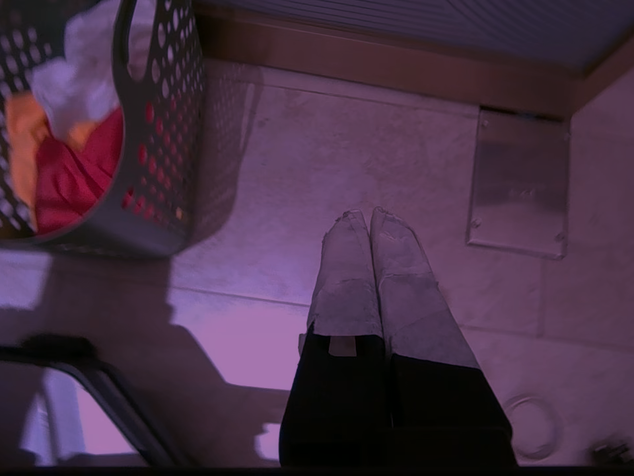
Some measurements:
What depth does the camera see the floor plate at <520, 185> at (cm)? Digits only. 68.6
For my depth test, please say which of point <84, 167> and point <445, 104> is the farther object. point <445, 104>
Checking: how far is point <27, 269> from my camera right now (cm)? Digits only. 65.3
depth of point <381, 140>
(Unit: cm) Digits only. 71.6
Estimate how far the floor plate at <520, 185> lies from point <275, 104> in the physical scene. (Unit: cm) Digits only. 42.8
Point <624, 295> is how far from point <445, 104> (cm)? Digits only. 43.3
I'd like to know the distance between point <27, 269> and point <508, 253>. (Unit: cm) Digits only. 74.7
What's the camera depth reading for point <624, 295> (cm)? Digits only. 67.9
